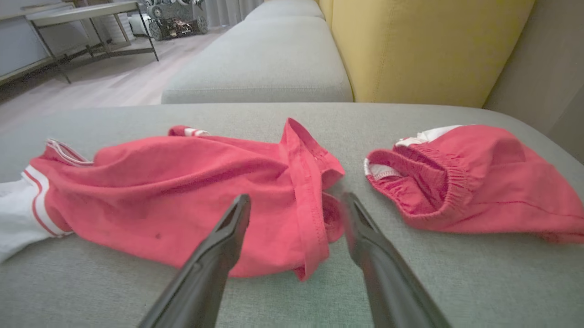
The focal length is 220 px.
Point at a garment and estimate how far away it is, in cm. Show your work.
Location: (143, 199)
Opposite edges: (168, 264), (176, 127)
Size in pixels = sqrt((176 - 168)^2 + (264 - 127)^2) = 137 px
True size: about 12.7 cm
Distance = focal length * true size / size in pixels = 220 * 12.7 / 137 = 20.4 cm
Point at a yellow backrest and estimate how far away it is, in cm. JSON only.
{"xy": [424, 48], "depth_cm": 46.5}
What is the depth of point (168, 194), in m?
0.190
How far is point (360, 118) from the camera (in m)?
0.373
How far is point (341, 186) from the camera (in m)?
0.253
